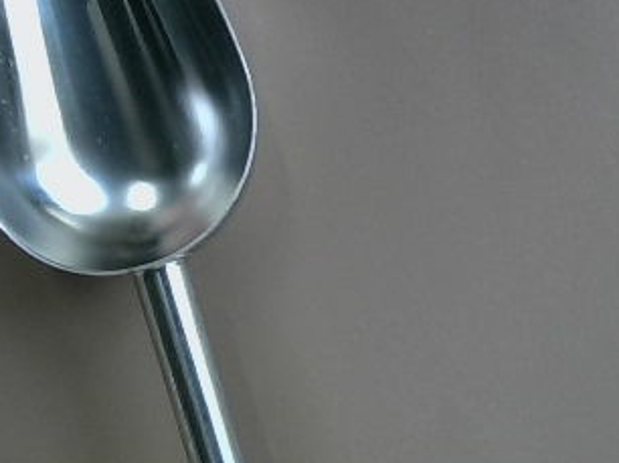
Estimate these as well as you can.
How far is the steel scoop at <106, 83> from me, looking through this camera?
0.329 m
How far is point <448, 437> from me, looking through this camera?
0.357 m
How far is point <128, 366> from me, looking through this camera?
0.364 m
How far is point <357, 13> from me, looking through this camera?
0.336 m
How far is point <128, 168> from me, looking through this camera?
0.331 m
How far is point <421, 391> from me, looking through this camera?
0.355 m
